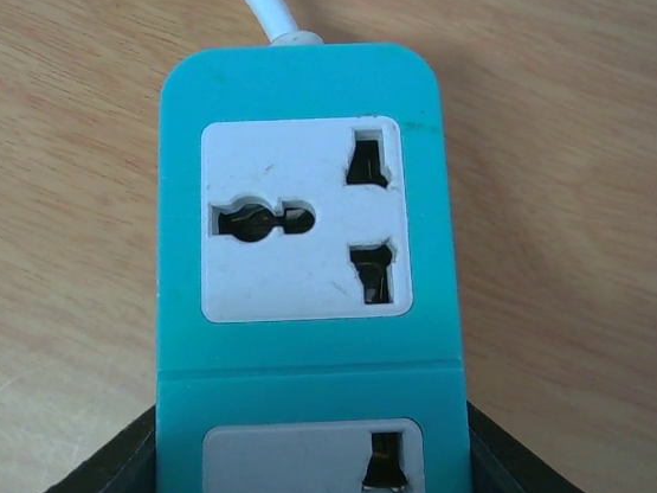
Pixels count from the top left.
[INFO] camera range to the point at column 438, row 14: 11.6 centimeters
[INFO] farther from camera (the point at column 168, row 417 vs the point at column 384, row 17): the point at column 384, row 17
[INFO] depth to the point at column 596, row 345: 10.5 centimeters
